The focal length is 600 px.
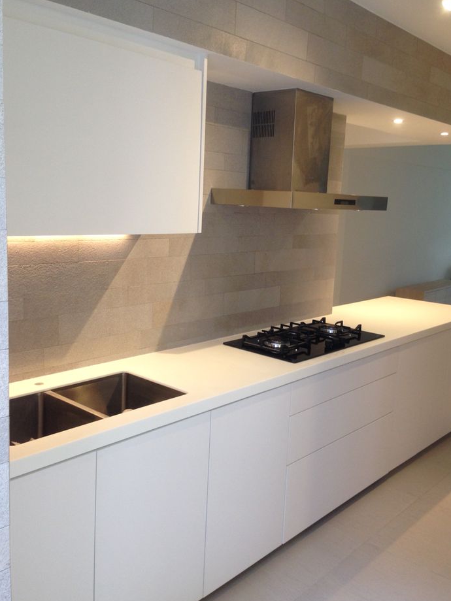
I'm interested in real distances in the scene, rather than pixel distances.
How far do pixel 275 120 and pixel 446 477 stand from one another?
2.28 meters

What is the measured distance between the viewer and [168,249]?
8.81 feet

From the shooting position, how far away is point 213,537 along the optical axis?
2.24 meters

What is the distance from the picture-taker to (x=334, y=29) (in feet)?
9.43

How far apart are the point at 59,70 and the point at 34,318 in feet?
2.92

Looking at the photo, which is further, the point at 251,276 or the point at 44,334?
the point at 251,276

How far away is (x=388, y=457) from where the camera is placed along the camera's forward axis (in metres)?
3.36

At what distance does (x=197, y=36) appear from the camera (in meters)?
2.20

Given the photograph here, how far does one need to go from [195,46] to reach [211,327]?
133 centimetres

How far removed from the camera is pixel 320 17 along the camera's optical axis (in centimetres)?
278

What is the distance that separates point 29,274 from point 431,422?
9.07 feet

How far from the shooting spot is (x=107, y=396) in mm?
2381

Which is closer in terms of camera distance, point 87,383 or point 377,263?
point 87,383

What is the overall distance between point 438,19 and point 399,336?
1.71 m

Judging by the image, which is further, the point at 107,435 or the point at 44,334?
the point at 44,334

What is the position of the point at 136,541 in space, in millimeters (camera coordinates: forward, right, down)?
(1948, -287, 784)

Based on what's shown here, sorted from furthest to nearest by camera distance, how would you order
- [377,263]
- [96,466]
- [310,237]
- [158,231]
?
[377,263], [310,237], [158,231], [96,466]

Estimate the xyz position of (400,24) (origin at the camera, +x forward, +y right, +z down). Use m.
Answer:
(3.32, 0.98, -1.54)

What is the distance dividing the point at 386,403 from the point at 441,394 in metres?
0.84

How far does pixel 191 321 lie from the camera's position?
2.87m

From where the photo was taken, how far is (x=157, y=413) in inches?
76.8

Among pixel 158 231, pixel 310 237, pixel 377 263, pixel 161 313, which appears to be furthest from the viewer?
pixel 377 263

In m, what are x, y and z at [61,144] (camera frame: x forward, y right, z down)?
(1.76, -0.48, -0.46)
